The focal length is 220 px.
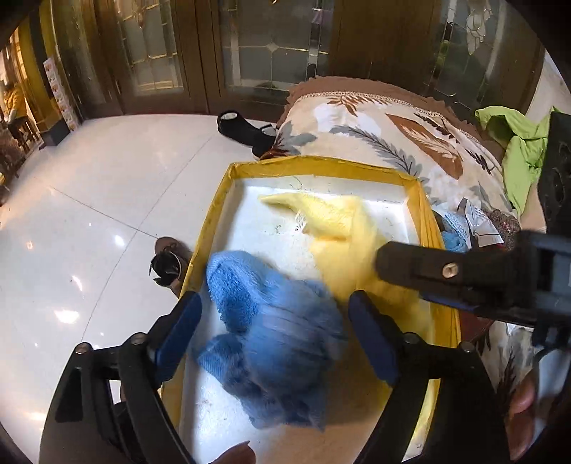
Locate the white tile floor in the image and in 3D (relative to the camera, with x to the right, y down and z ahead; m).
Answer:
(89, 199), at (-0.899, -0.165, 0.773)

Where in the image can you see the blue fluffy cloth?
(271, 321)

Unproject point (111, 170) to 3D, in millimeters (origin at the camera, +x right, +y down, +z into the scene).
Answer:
(-848, -330, 873)

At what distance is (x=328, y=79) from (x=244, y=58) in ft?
2.230

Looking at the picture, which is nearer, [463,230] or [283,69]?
[463,230]

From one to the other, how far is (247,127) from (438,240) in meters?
0.916

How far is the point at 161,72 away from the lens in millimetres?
915

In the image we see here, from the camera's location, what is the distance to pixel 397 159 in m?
0.252

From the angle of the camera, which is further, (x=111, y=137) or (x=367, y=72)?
(x=111, y=137)

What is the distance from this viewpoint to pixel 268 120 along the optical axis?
3.530 ft

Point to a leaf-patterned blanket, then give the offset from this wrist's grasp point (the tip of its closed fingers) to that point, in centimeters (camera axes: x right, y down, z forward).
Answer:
(385, 135), offset (17.0, -18.5, 15.2)

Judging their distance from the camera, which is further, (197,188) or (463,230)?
(197,188)

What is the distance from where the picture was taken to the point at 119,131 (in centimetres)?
109.1

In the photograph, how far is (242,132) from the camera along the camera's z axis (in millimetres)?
888

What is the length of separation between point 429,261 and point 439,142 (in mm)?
342

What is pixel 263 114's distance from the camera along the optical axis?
1054 mm

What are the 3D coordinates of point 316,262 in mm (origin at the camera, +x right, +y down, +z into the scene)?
(34, 23, 175)

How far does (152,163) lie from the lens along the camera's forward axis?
880 millimetres

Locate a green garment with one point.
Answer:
(517, 150)

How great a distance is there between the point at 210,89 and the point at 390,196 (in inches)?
46.57

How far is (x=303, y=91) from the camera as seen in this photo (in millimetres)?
411

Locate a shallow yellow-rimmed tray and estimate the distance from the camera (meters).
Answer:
(221, 199), 0.187 meters
